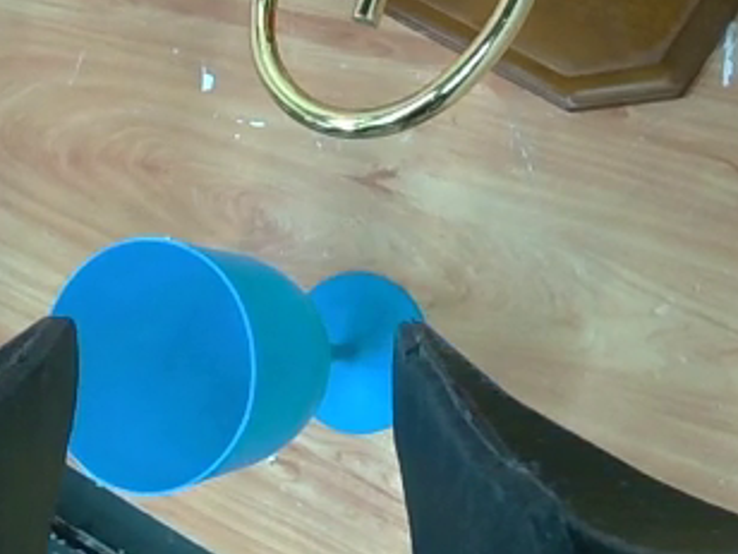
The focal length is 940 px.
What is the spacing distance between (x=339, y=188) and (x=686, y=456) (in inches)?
7.55

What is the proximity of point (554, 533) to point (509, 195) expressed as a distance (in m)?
0.355

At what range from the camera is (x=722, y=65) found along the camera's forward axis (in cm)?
38.7

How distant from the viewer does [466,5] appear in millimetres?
415

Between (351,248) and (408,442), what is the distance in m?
0.316

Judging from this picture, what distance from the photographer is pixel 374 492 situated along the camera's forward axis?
1.431 ft

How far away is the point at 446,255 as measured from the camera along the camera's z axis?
0.430 meters

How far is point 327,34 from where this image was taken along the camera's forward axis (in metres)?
0.460

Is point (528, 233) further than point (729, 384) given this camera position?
Yes

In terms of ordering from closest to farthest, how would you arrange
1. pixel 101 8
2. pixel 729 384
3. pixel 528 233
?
pixel 729 384, pixel 528 233, pixel 101 8

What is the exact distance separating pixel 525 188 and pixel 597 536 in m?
0.358

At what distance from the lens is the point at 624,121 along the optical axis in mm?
401

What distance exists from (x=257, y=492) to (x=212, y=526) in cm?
3.2

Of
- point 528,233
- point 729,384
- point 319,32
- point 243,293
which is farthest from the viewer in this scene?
point 319,32

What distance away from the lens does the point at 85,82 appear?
0.524 metres

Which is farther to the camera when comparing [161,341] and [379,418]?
[379,418]

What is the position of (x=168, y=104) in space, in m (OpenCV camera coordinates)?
(-0.110, -0.094, 0.498)

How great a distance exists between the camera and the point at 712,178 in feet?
1.265

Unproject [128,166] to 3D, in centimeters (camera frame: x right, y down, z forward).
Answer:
(-13.4, -6.1, 50.6)

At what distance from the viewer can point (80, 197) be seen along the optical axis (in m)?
0.520

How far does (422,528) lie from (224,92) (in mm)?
391

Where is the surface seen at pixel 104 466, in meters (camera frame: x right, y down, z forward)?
(-0.086, 0.062, 0.300)
